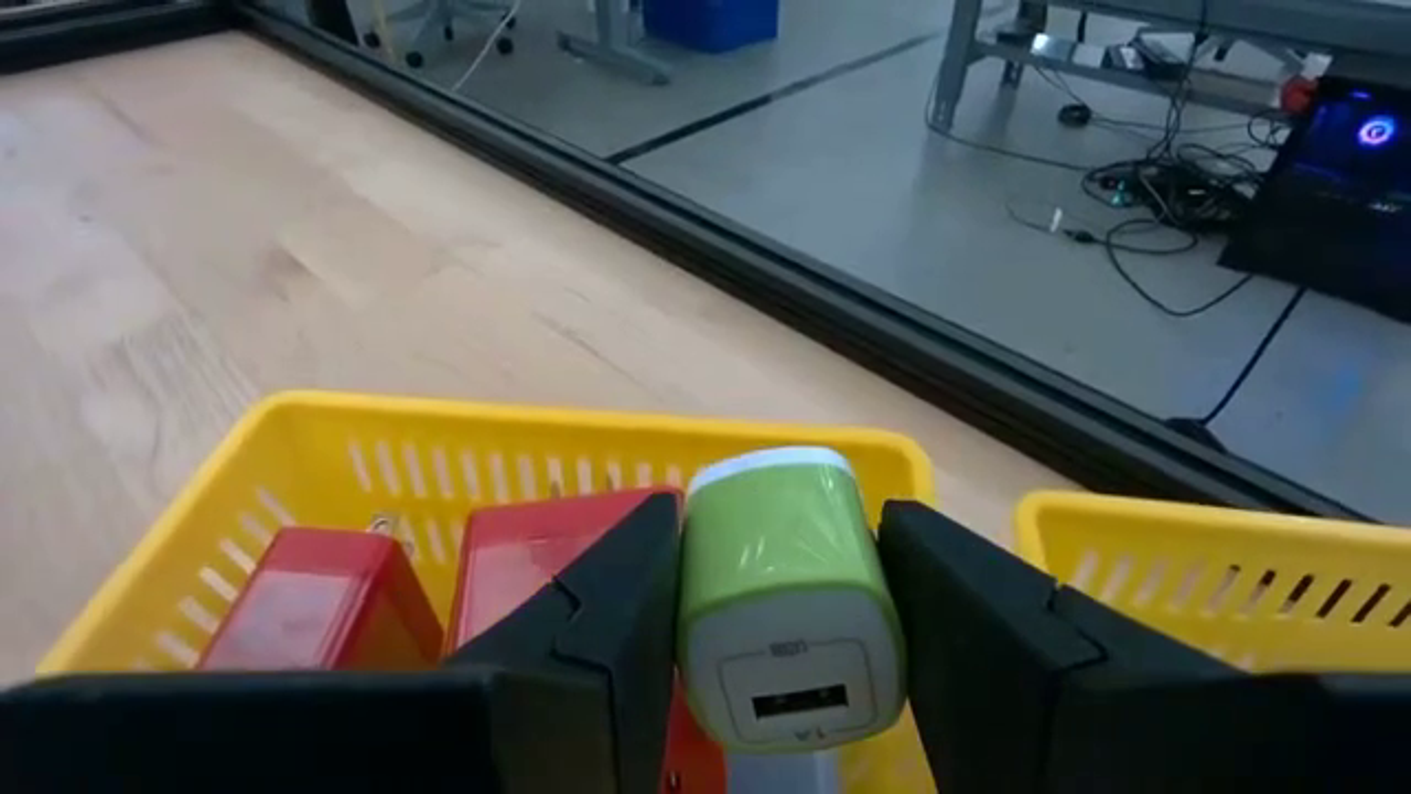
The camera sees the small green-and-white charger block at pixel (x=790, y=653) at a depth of 9 cm.
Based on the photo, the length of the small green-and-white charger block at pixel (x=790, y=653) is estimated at 4 cm.
